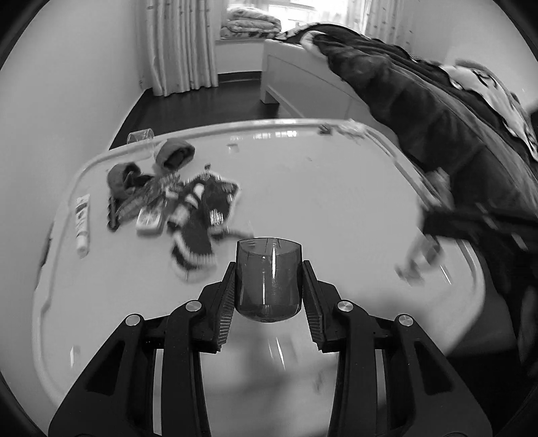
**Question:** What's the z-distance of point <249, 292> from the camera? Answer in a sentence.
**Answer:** Its depth is about 103 millimeters.

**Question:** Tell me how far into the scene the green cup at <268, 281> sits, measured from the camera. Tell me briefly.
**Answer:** 104 millimeters, roughly.

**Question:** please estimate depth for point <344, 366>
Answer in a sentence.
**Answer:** The depth is 50 millimeters.

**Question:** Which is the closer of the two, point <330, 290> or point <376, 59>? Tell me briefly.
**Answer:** Point <330, 290>.

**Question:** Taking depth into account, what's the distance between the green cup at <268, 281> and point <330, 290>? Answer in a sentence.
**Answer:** It's about 33 millimeters.

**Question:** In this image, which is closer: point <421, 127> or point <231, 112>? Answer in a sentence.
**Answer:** The closer one is point <421, 127>.

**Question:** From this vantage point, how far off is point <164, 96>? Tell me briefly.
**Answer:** Somewhere near 1432 millimeters.

